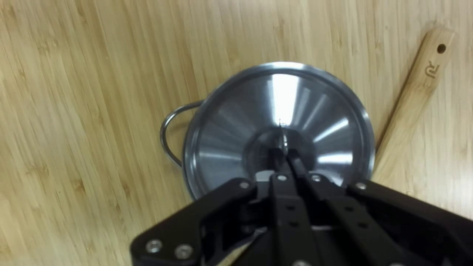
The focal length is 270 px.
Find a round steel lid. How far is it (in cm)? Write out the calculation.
Location: (283, 95)
Endpoints: (186, 134), (368, 118)
Size in the image = sqrt((368 - 186)^2 + (134 - 118)^2) = 183 px
True size ≈ 11.3 cm
Depth = focal length * true size / size in the image = 270 * 11.3 / 183 = 16.7 cm
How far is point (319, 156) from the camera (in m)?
0.17
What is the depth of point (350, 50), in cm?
22.9
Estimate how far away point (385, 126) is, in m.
0.25
